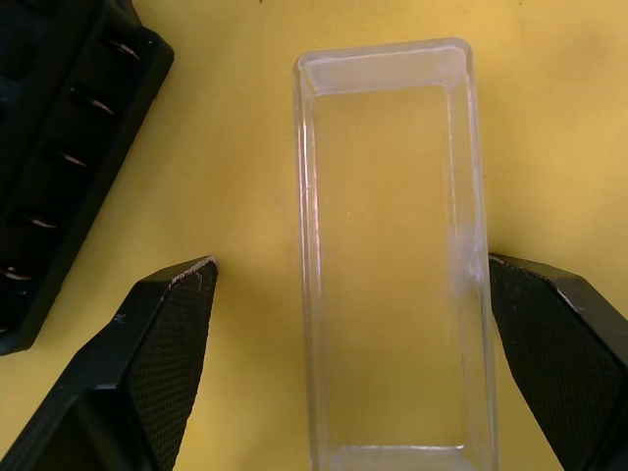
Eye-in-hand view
From where the picture was taken, point [569, 282] is about 3 inches away.
Measured in 3D, the distance from point [377, 34] to point [219, 321] is 3 inches.
The straight-line distance between point [130, 27] and point [332, 328] is 3 inches.
The range from the camera to point [332, 328] is 4 inches.
The z-distance from the camera to point [130, 27] is 4 inches.
The real-world distance between point [195, 253] and point [569, 282] is approximately 3 inches.
Point [377, 34] lies at roughly 4 inches from the camera.
